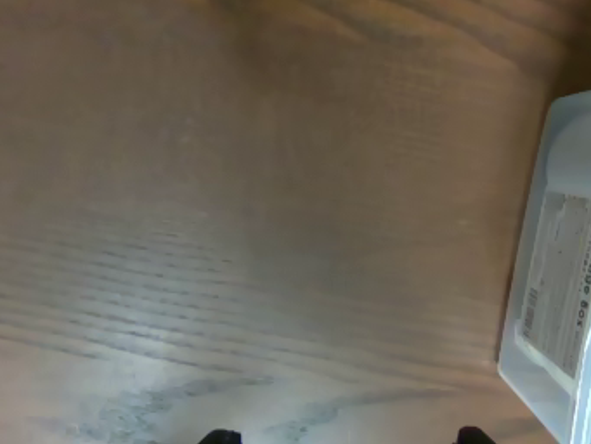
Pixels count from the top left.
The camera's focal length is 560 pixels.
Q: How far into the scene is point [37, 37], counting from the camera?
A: Around 264 mm
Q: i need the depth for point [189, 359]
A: Around 295 mm
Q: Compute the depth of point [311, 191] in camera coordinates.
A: Around 290 mm
